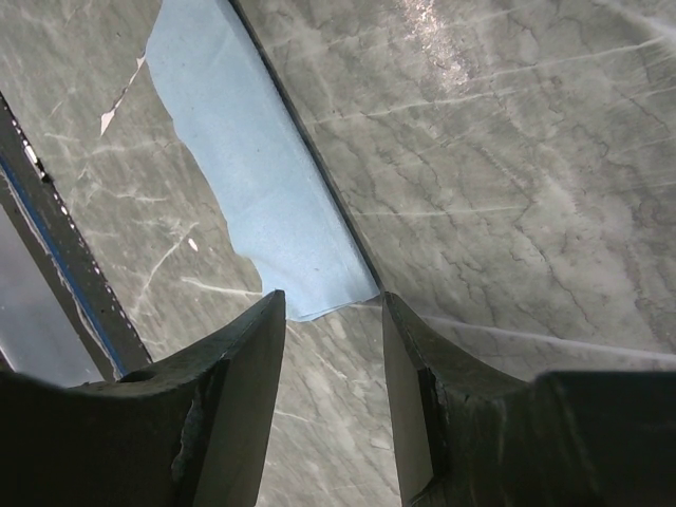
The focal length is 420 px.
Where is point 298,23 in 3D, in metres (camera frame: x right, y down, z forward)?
(-0.016, -0.077, 0.140)

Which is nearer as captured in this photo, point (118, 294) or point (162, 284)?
point (162, 284)

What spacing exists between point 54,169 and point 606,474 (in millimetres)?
363

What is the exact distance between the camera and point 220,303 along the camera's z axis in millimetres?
232

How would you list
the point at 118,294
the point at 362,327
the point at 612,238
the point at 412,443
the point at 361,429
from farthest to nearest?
the point at 118,294
the point at 361,429
the point at 362,327
the point at 612,238
the point at 412,443

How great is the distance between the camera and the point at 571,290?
0.393 feet

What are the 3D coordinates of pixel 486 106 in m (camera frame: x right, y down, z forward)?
(0.039, -0.040, 0.115)

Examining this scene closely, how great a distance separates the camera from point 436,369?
0.260ft

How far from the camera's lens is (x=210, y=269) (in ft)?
0.742

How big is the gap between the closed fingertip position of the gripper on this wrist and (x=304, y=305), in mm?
43

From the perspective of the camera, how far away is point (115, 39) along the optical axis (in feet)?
0.660

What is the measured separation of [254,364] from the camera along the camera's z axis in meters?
0.102

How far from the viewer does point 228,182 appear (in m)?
0.189

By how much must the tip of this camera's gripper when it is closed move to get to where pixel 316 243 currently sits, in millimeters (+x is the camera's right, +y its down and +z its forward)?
(-7, -22, 21)

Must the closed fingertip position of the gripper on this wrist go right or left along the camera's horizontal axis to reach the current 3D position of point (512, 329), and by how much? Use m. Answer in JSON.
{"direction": "right", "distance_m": 0.060}

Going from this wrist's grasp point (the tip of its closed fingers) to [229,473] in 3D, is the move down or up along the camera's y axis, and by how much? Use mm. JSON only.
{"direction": "down", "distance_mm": 26}

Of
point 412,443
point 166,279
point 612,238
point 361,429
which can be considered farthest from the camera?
point 166,279

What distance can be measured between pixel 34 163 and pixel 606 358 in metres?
0.382

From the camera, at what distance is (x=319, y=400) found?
0.211 meters

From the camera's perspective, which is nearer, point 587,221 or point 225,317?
point 587,221

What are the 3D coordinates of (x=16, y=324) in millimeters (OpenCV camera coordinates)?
(-430, 96, 535)

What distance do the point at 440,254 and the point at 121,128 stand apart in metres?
0.190

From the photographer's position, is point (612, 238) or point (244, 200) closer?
point (612, 238)

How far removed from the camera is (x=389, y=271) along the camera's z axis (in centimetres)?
15.6

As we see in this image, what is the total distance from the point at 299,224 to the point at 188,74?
83 millimetres

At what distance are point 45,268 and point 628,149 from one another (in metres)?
0.440
